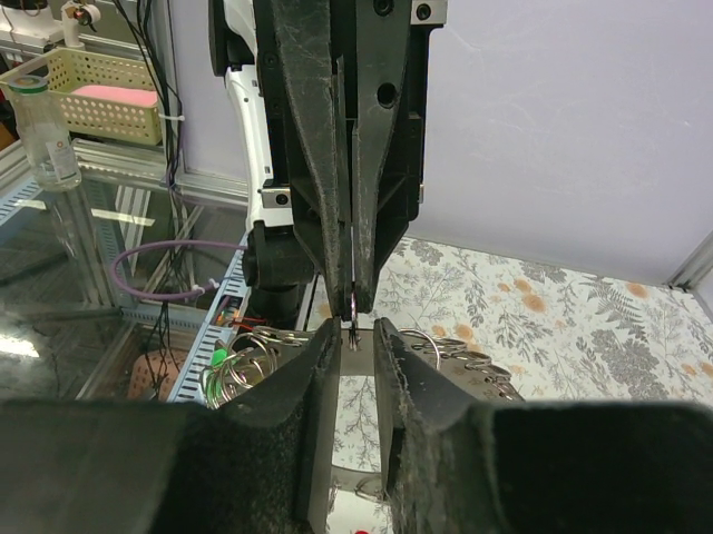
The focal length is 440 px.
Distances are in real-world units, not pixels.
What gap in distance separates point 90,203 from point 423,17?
2.338 feet

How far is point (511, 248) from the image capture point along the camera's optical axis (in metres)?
0.867

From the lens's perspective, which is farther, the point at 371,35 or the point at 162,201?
the point at 162,201

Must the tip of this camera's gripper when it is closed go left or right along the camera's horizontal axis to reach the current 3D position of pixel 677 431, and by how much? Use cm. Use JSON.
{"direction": "right", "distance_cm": 2.5}

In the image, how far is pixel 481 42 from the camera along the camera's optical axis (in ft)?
2.074

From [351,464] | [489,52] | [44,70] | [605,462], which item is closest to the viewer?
[605,462]

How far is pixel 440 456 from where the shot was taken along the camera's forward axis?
4.6cm

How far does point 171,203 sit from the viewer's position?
0.779 meters

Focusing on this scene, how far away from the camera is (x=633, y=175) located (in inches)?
29.27

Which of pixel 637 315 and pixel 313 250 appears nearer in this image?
pixel 313 250

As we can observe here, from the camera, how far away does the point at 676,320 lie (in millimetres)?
749

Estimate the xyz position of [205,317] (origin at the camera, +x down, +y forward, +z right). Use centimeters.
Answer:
(6.1, 58.4, -20.8)

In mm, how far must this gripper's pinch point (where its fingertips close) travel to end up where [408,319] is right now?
496

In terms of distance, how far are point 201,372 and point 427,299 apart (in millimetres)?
342

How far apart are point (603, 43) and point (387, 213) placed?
0.613 metres

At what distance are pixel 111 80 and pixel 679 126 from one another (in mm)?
1145

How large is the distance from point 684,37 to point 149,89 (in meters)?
1.021

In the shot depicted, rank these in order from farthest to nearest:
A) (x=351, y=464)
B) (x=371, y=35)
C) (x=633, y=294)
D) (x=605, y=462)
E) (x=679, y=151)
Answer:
(x=633, y=294), (x=679, y=151), (x=351, y=464), (x=371, y=35), (x=605, y=462)

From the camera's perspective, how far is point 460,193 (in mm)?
798

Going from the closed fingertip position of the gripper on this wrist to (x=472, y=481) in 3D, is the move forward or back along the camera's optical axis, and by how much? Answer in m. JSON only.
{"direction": "back", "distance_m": 0.115}

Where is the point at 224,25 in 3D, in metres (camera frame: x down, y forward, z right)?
(-0.273, 0.477, -0.150)

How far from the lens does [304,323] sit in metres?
0.599

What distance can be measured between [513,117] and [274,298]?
1.564 ft

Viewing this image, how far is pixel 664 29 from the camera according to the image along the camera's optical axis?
60.0 cm

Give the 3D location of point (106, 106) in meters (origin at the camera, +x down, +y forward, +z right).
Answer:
(-0.307, 0.798, -0.470)

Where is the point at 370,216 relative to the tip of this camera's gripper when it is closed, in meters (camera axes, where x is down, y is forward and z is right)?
(-0.038, 0.003, 0.004)

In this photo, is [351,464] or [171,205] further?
[171,205]
